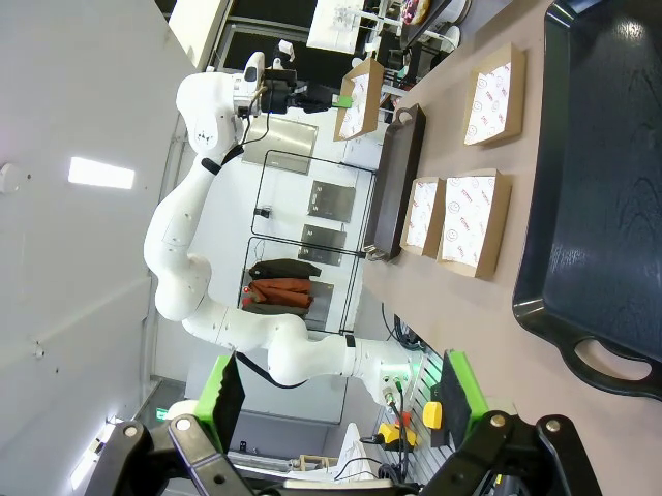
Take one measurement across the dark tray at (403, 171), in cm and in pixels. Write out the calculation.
Actual size ≈ 39.9 cm
Opposite edges: (378, 258), (410, 107)
Apparent size = √((410 - 378)² + (258 - 107)²) = 154 px
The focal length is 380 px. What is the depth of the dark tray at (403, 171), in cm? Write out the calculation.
Depth = focal length × actual size / apparent size = 380 × 39.9 / 154 = 98.5 cm
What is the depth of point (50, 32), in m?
1.388
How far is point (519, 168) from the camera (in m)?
0.436
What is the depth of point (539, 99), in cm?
39.9
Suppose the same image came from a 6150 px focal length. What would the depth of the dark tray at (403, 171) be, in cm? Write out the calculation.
Depth = focal length × actual size / apparent size = 6150 × 39.9 / 154 = 1593.4 cm
